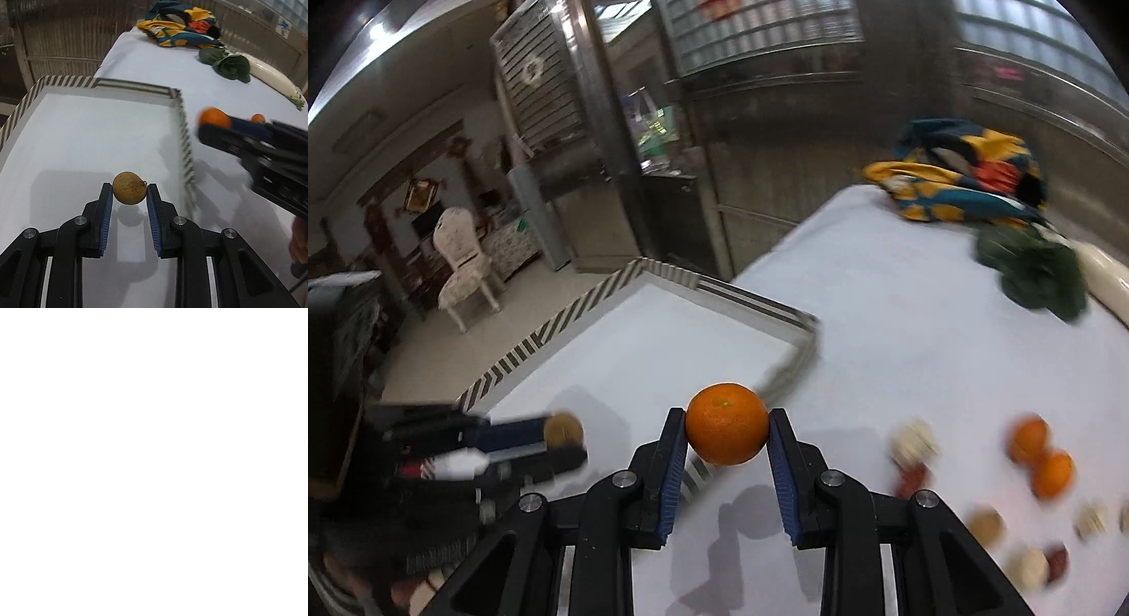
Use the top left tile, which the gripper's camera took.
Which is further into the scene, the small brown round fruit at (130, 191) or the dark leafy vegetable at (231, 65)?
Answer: dark leafy vegetable
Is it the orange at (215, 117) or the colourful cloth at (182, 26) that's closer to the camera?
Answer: orange
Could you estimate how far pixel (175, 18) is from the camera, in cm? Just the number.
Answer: 46.5
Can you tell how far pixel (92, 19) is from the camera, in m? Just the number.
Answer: 0.536
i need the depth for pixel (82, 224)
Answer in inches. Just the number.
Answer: 2.8
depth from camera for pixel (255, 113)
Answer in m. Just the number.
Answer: 0.331
